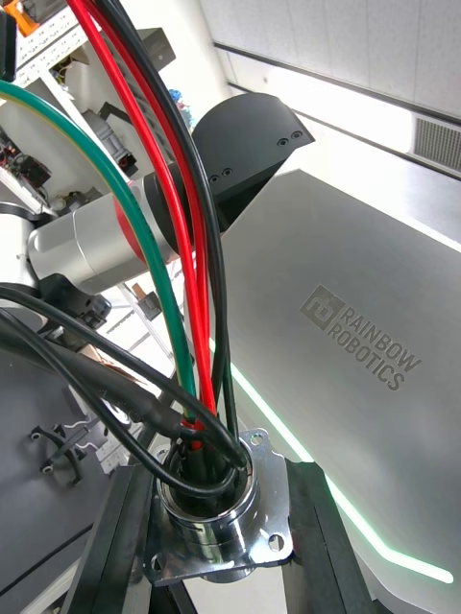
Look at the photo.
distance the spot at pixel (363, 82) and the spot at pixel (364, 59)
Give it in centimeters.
That's roughly 15.4 centimeters.

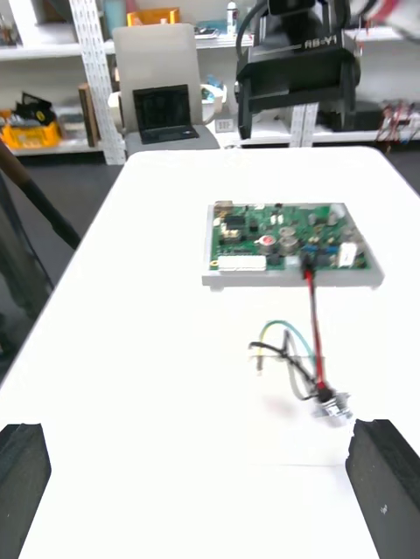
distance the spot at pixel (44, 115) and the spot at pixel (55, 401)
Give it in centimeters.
That's roughly 260.1 centimeters.

